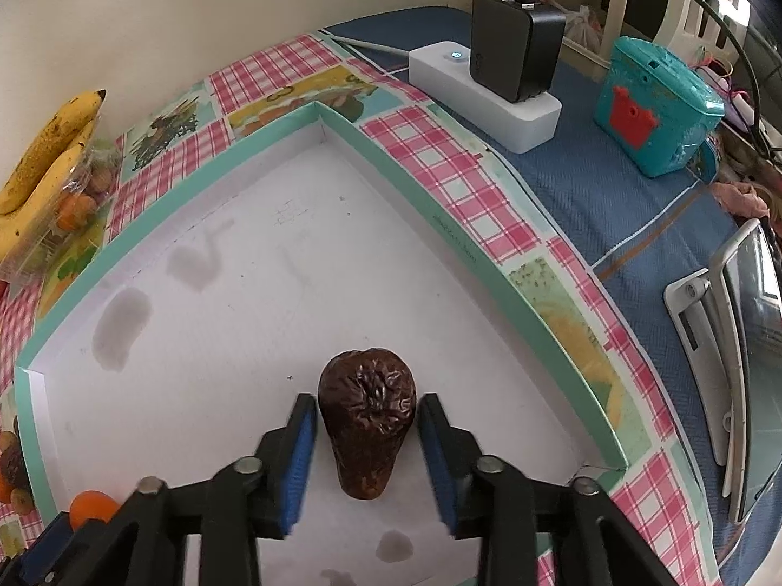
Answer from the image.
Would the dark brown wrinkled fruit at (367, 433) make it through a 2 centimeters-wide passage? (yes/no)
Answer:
No
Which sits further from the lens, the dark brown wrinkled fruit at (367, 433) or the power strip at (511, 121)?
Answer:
Probably the power strip.
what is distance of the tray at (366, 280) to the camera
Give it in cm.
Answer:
It's about 14.9 centimeters away.
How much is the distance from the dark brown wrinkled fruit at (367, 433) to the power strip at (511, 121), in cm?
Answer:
Best guess: 18.5 centimeters.
